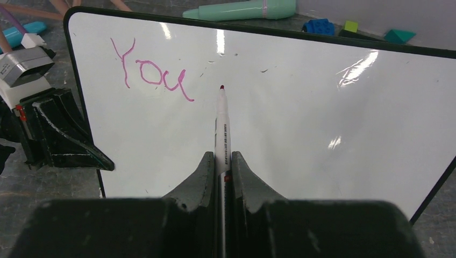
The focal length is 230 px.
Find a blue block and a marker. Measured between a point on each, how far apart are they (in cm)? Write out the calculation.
Blue block: pixel (319, 26), depth ~ 45.9 cm
Marker: pixel (222, 153), depth ~ 13.0 cm
Offset in the image plane ~ 28.7 cm
Depth offset = 45.9 - 13.0 = 32.9 cm
Straight-line distance = sqrt(offset in the image plane**2 + depth offset**2) = sqrt(28.7**2 + 32.9**2) = 43.7 cm
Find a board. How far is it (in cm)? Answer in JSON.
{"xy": [342, 103], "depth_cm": 22.2}
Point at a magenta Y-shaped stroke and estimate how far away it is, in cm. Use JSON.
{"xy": [122, 56], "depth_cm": 25.2}
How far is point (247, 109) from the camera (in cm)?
24.8
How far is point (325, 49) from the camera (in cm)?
20.5
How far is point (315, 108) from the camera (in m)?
0.230
